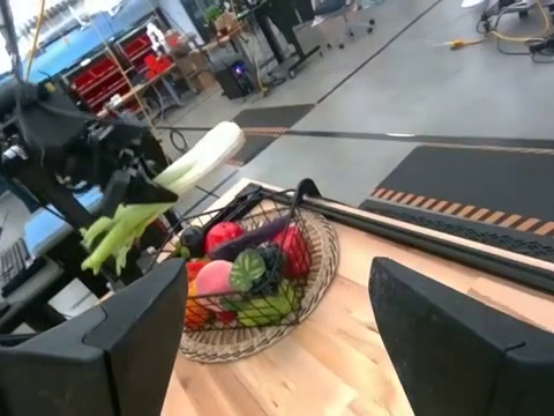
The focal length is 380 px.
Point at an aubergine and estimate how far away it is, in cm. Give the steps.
Pixel: (255, 237)
Edges: (212, 259), (289, 221)
Size in pixels = √((289 − 212)² + (259 − 221)²) = 86 px
Physical size ≈ 15.1 cm
Distance from the camera = focal length × physical size ÷ size in pixels = 380 × 15.1 ÷ 86 = 66.7 cm
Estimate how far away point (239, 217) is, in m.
0.950
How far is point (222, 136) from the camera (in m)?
0.551
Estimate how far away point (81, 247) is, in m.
1.180
